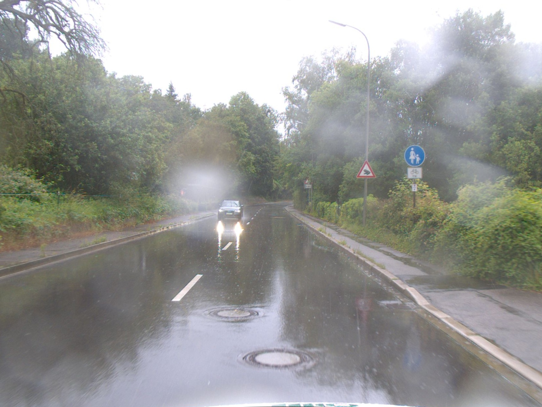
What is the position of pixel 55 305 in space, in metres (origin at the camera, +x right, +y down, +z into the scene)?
(-9.05, 4.06, 23.22)

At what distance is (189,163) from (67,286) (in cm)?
3112

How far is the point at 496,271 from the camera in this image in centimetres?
971

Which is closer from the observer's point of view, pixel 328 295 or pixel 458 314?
pixel 458 314

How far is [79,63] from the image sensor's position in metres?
18.9

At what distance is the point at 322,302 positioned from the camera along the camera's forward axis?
28.0 feet

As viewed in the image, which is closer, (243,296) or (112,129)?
(243,296)

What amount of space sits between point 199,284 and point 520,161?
80.7 ft

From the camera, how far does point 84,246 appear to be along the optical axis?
1589cm

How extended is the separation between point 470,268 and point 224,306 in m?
5.23

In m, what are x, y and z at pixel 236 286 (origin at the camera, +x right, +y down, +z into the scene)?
(-0.63, 1.43, 9.97)

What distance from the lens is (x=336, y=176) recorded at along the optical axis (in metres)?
44.6

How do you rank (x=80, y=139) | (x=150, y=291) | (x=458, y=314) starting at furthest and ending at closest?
(x=150, y=291) > (x=80, y=139) > (x=458, y=314)

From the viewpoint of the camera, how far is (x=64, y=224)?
62.6ft

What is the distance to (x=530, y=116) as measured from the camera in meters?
32.2

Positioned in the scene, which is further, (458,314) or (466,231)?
(466,231)

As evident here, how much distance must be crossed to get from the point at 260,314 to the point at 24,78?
22209mm

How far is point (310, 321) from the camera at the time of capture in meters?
7.07

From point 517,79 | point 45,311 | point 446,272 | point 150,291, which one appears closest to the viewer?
point 446,272

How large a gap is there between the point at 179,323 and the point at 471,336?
11.7 ft

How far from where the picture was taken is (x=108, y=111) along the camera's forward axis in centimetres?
2486

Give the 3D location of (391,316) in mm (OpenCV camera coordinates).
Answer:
(1635, 1456, 7384)

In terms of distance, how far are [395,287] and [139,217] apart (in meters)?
21.6
